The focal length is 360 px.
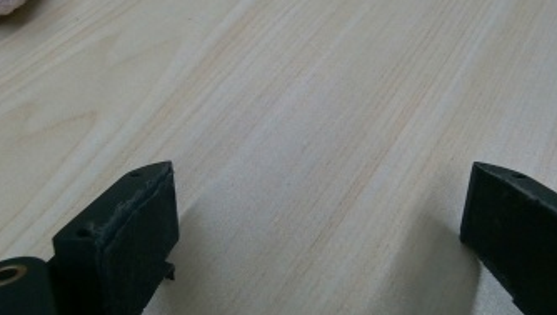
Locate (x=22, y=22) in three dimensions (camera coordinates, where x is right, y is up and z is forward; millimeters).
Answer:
(-101, 54, 146)

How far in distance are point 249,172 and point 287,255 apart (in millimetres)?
28

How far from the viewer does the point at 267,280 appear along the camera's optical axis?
9.7 cm

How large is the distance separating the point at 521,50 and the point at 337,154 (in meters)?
0.09

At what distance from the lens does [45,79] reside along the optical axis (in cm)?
13.2

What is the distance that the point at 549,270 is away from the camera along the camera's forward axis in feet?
0.22

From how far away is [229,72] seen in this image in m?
0.13

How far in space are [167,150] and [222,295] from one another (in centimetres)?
4.9

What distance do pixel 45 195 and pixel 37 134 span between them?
2.4 centimetres

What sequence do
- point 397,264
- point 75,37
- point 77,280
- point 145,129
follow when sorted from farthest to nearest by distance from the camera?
point 75,37, point 145,129, point 397,264, point 77,280

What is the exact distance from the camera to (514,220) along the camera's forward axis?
0.07 m

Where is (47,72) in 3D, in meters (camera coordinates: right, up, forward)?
(-0.084, 0.031, 0.133)

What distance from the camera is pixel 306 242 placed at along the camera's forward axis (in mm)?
102

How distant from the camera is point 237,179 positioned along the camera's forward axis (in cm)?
11.2

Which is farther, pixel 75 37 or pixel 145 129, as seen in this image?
pixel 75 37

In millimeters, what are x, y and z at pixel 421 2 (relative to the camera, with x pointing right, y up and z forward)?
(59, 64, 147)

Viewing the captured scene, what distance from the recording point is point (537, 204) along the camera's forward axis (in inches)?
2.67

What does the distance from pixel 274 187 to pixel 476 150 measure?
6.6 centimetres

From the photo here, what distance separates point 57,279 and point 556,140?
0.14 meters

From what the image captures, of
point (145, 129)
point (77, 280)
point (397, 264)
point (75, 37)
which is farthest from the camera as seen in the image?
point (75, 37)

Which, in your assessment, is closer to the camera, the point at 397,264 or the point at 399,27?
the point at 397,264

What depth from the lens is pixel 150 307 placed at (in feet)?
0.31

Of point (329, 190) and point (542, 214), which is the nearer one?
point (542, 214)
